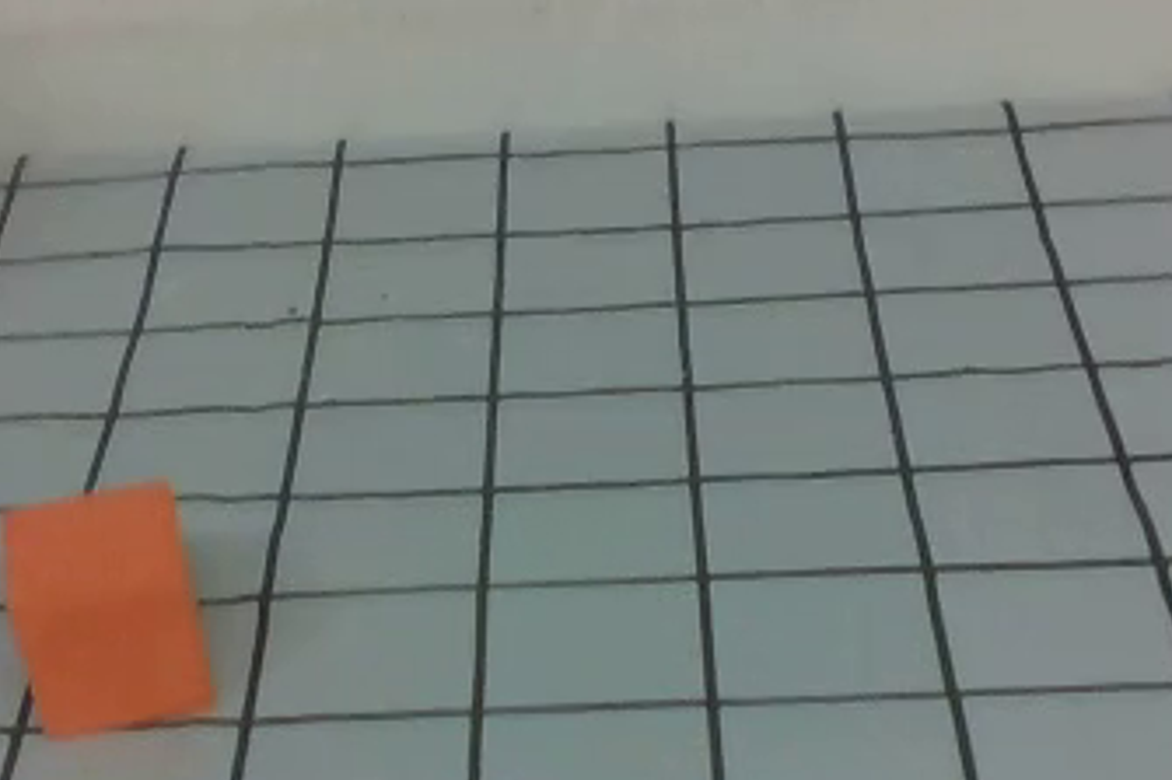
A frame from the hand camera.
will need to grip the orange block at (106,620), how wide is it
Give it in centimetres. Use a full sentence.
The real-world width of the orange block at (106,620) is close to 3.5cm.
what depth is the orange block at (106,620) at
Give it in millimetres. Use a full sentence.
The orange block at (106,620) lies at roughly 423mm from the camera.
